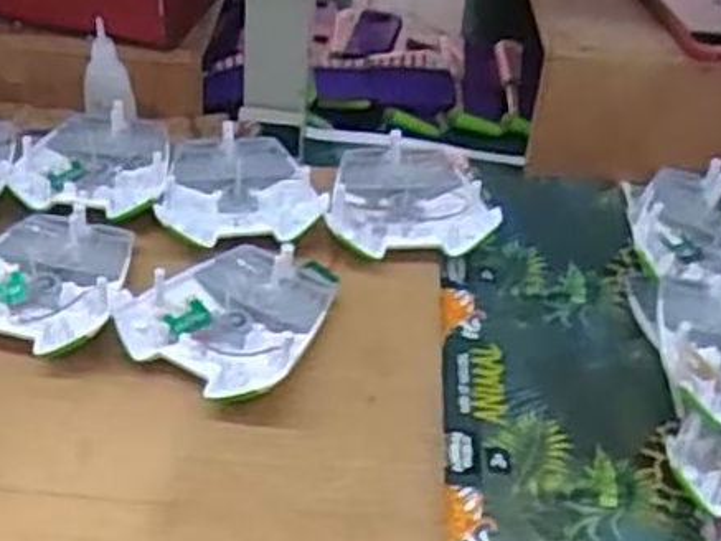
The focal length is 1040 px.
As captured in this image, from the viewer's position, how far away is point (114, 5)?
0.648m

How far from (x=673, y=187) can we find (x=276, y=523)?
0.325 metres

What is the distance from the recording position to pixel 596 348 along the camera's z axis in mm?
587

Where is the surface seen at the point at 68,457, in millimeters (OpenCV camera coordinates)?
(-139, 89, 488)

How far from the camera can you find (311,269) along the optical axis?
588mm

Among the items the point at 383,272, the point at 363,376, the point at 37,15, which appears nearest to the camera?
the point at 363,376

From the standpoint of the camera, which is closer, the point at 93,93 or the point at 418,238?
the point at 418,238

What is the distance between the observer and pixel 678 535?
0.494 m

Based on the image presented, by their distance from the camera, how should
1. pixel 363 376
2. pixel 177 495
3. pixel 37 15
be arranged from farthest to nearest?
1. pixel 37 15
2. pixel 363 376
3. pixel 177 495

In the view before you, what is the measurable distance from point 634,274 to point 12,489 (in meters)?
0.368

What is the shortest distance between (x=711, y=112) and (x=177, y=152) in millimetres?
341

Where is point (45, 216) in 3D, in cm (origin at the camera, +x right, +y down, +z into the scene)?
(-18.2, -3.1, 59.2)

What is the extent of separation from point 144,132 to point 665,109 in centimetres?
33.3

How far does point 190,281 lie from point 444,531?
192 mm

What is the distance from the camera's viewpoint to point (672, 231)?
0.600 metres

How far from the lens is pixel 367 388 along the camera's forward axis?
54.1 centimetres

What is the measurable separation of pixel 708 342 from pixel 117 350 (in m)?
0.300

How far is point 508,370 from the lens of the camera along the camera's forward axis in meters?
0.564

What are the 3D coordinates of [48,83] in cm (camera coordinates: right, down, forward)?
(-21.2, -12.7, 69.6)

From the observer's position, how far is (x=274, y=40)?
73.9 centimetres

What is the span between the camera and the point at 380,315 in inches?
22.84

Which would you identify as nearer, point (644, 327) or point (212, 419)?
point (212, 419)

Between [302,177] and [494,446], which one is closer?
[494,446]
